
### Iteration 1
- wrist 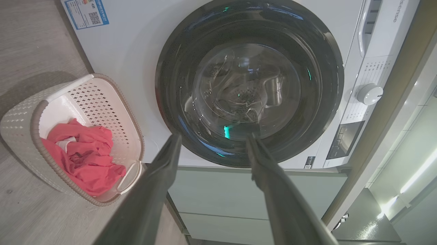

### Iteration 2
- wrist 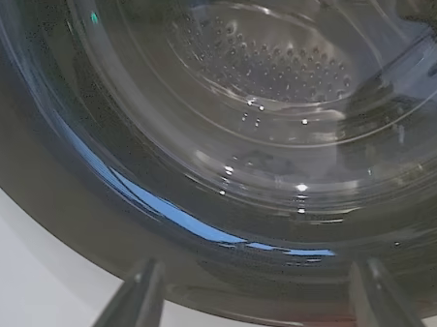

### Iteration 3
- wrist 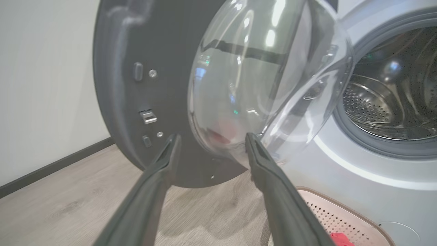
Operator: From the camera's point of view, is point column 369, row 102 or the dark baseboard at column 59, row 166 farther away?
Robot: the dark baseboard at column 59, row 166
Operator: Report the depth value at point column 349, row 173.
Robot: 48.9 centimetres
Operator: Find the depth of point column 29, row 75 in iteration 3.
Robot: 56.7 centimetres
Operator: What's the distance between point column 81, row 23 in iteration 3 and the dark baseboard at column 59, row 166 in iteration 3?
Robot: 64.1 centimetres
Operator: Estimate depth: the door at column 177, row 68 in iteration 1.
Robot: 42.2 centimetres
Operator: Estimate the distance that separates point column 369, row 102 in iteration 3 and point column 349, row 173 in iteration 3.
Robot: 21.9 centimetres
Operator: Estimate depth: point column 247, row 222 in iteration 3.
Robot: 56.3 centimetres
